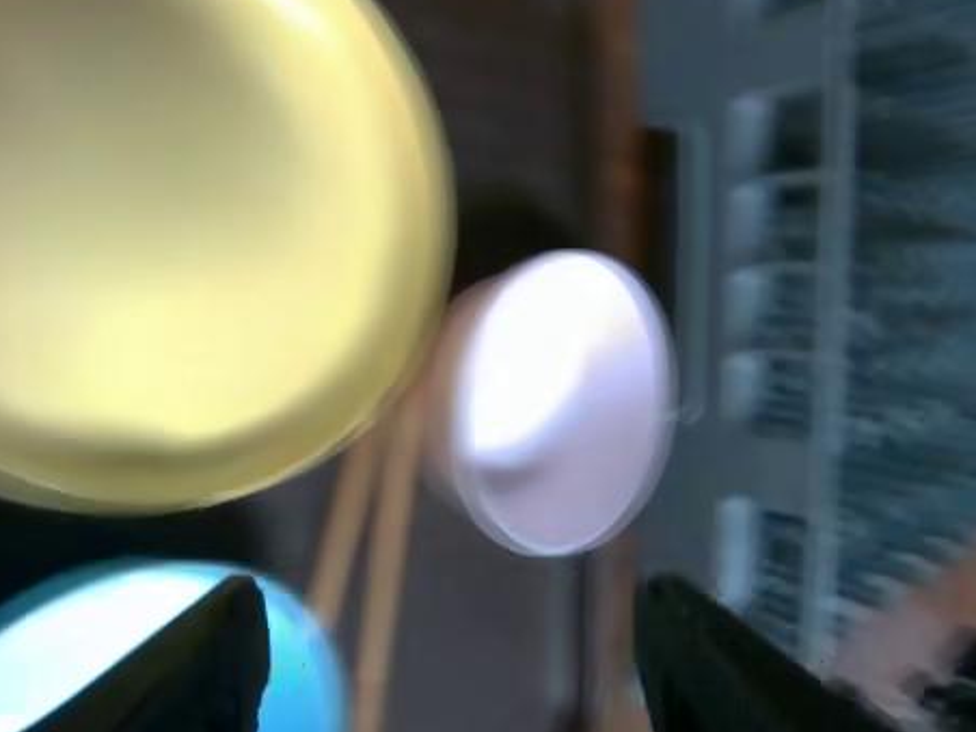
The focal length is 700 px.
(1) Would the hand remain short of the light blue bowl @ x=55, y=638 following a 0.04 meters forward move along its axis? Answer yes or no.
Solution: yes
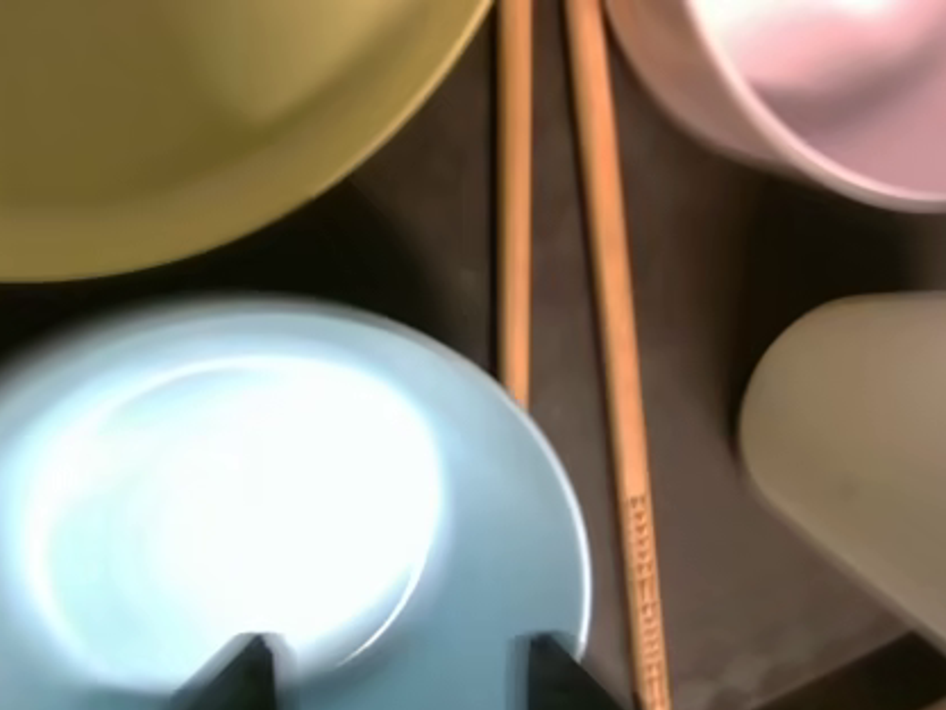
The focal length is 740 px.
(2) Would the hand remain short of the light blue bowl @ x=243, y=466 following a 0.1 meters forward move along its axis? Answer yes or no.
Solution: no
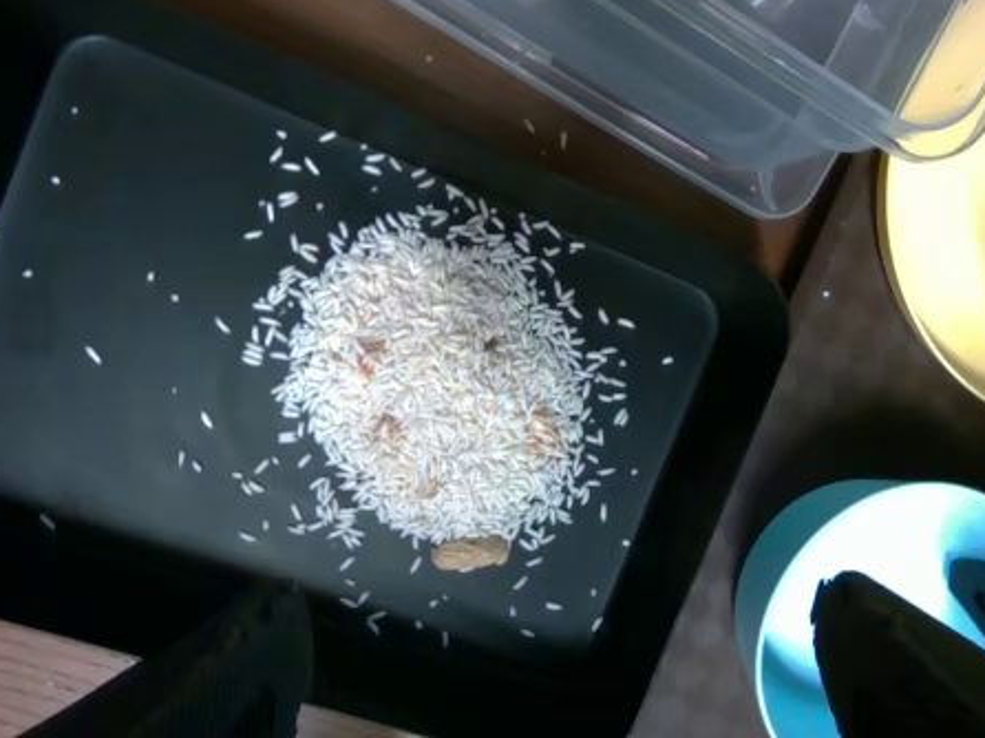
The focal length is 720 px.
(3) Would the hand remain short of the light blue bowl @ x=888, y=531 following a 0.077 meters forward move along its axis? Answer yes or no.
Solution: yes
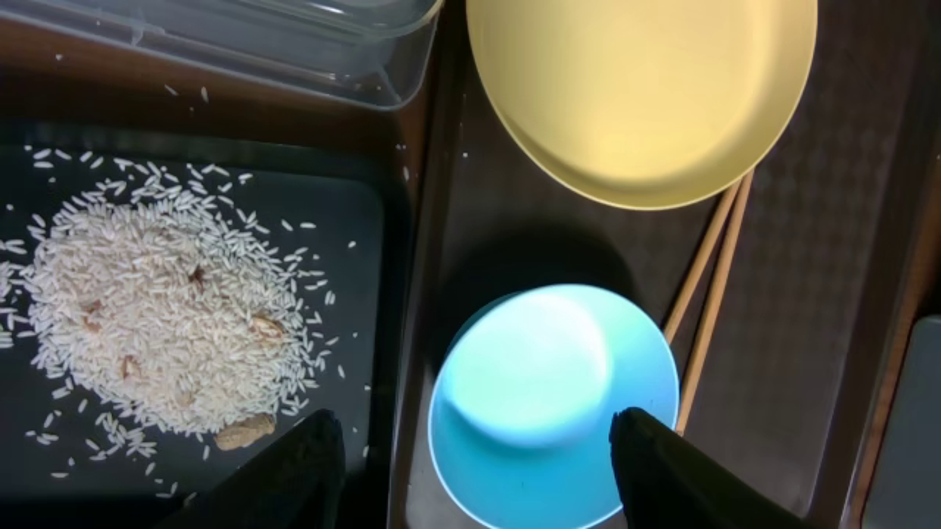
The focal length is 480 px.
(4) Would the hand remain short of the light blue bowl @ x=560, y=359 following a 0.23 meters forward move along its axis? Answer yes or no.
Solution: no
